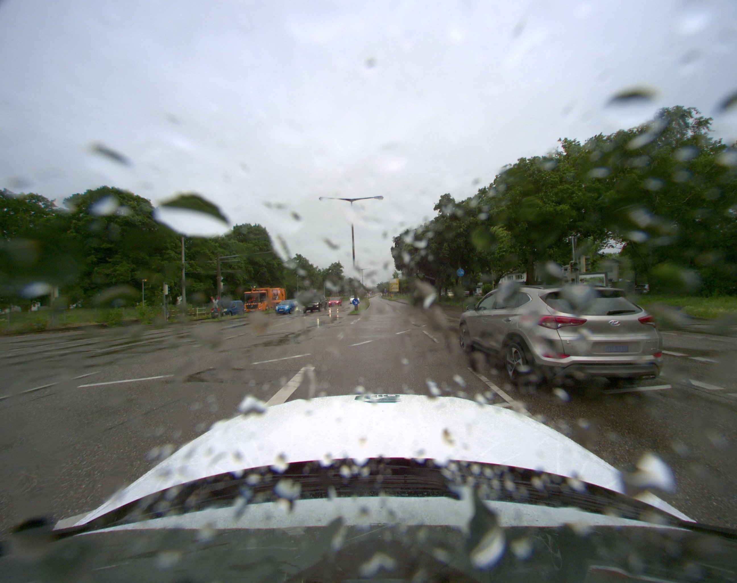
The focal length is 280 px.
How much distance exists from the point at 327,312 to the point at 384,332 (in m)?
13.3

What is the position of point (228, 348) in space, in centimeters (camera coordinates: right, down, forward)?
(-453, 179, 859)

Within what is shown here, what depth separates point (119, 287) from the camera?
4332 centimetres

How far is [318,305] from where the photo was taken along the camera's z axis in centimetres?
2889

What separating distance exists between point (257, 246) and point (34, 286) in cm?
4212

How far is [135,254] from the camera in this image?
115ft

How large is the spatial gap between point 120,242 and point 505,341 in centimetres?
4690

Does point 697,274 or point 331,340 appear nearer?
point 331,340

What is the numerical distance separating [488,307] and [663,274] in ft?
183

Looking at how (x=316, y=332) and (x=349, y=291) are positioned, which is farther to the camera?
(x=349, y=291)

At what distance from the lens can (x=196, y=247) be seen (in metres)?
47.2

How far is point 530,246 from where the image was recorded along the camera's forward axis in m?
27.3

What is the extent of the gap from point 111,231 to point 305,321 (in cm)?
3481

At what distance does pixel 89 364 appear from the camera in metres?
7.12

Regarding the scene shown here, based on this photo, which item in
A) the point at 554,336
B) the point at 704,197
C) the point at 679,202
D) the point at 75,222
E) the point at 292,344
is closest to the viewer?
the point at 554,336

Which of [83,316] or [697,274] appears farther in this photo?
[83,316]

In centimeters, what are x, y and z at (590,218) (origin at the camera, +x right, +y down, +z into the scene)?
(2030, -661, 2581)

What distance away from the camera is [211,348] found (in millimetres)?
8622

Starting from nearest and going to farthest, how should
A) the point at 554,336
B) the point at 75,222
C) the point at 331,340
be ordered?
the point at 554,336
the point at 331,340
the point at 75,222

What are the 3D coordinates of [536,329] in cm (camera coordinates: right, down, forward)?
(231, 55, 392)

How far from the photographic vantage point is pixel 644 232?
32.4m

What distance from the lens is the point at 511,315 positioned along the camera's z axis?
4654 mm

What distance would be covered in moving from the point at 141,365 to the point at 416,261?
34976 millimetres
